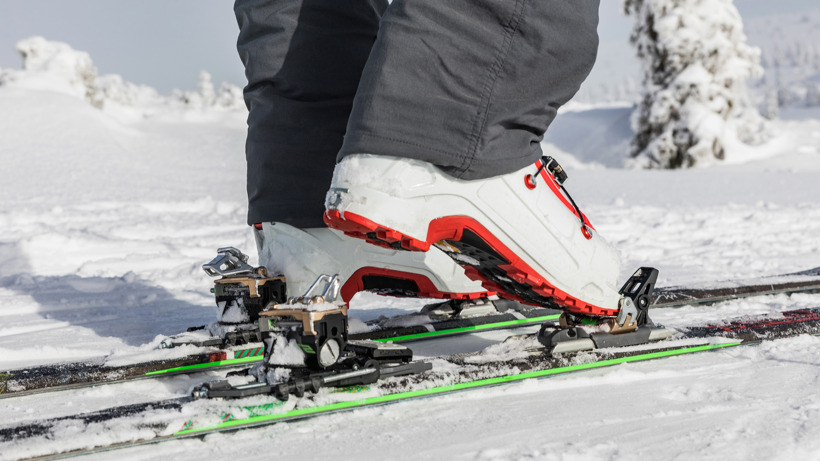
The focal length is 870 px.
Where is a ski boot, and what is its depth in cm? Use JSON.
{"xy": [490, 230], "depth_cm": 75.6}
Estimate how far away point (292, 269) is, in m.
0.890
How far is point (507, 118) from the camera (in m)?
0.731
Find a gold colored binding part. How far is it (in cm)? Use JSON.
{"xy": [301, 315], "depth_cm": 66.6}
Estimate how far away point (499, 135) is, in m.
0.737
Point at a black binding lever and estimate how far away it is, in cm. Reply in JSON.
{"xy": [640, 291], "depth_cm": 87.7}
